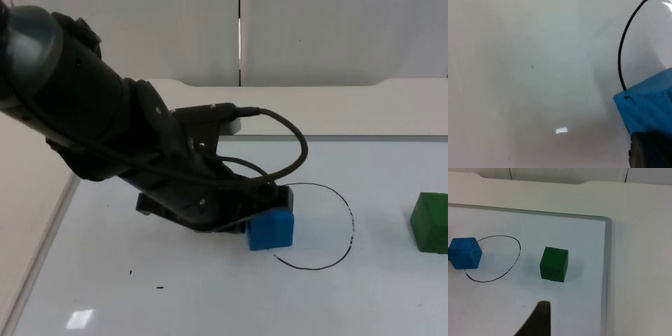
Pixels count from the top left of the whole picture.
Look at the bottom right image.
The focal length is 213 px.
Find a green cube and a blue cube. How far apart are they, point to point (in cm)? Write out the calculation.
Green cube: at (553, 264), depth ~ 40.4 cm
Blue cube: at (465, 253), depth ~ 42.9 cm
Difference in the image plane ~ 17.9 cm
Depth difference = 42.9 - 40.4 = 2.5 cm
Straight-line distance = sqrt(difference in the image plane**2 + depth difference**2) = sqrt(17.9**2 + 2.5**2) = 18.1 cm
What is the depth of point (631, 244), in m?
0.506
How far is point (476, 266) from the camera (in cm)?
46.1
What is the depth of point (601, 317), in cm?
38.3
